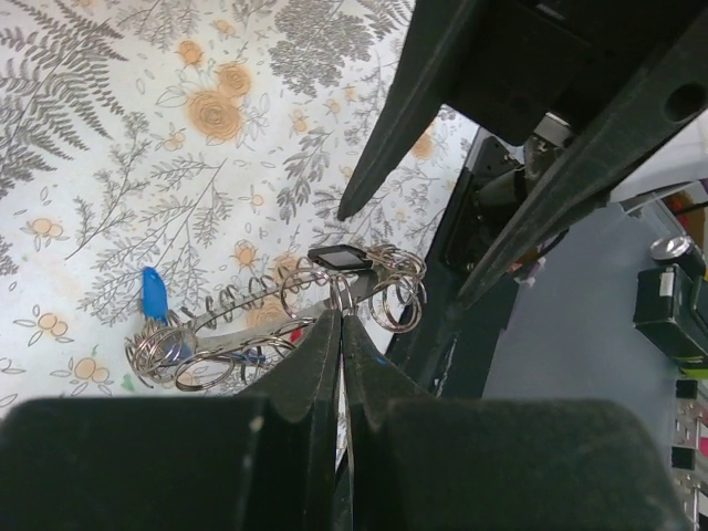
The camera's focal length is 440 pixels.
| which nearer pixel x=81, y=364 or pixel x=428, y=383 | pixel x=81, y=364 |
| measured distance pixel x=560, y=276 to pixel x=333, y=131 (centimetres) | 35 |
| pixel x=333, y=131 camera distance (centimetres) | 41 |
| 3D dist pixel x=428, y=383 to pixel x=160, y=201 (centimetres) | 28 |
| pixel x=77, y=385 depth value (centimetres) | 27 |
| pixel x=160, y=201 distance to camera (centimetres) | 32 |
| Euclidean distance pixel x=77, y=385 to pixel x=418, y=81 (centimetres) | 26 |
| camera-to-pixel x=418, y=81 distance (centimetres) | 13 |
